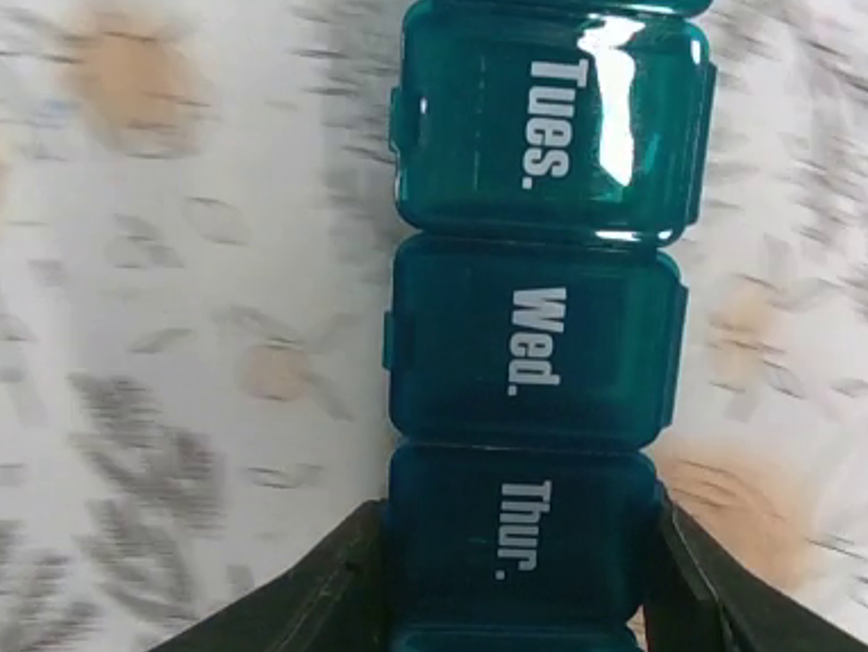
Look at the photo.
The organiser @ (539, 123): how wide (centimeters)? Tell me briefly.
The organiser @ (539, 123) has a width of 2.7 centimeters.
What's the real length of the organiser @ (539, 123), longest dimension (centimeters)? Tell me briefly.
Lengthwise, the organiser @ (539, 123) comes in at around 4.0 centimeters.
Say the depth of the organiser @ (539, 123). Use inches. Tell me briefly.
From where the picture was taken, the organiser @ (539, 123) is about 4.4 inches away.
